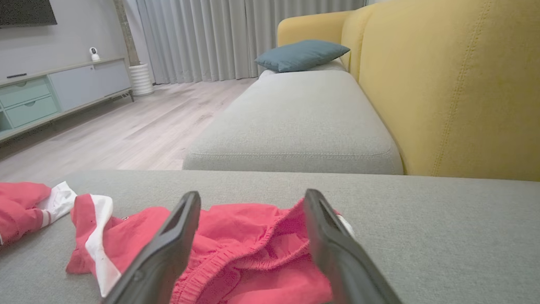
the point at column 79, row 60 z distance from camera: 8.7 feet.
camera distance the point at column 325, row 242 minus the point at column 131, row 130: -6.3 feet.
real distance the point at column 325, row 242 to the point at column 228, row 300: 0.6 feet.
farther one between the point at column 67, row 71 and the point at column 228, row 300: The point at column 67, row 71.
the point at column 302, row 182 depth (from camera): 1.4 feet.
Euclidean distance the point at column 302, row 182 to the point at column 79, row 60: 10.6 feet.
